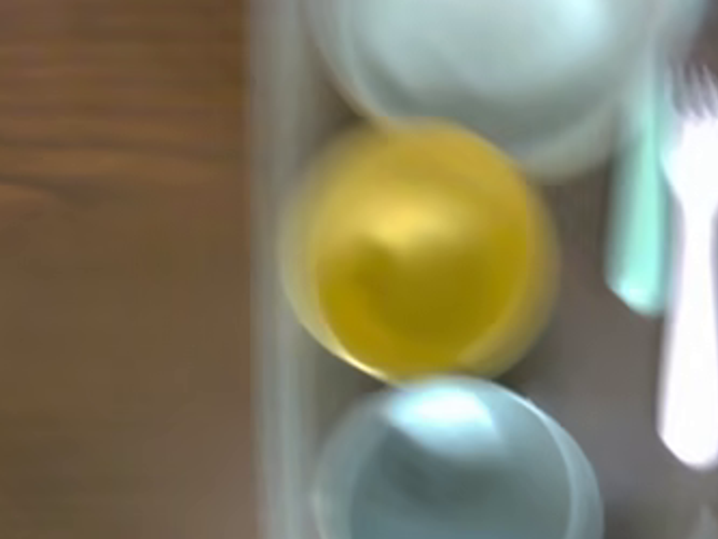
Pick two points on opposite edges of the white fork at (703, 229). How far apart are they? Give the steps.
Real size ~ 16.7 cm
Edge pixels: (697, 468), (707, 72)
Size in pixels = sqrt((707 - 697)**2 + (468 - 72)**2) = 396 px
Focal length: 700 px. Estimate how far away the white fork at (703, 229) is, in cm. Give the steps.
Distance from the camera = focal length * real size / size in pixels = 700 * 16.7 / 396 = 29.5 cm
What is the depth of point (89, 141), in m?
0.304
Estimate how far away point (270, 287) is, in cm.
30.0
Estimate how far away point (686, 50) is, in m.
0.293
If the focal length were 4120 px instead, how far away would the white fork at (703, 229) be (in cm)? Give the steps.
Distance from the camera = focal length * real size / size in pixels = 4120 * 16.7 / 396 = 173.7 cm
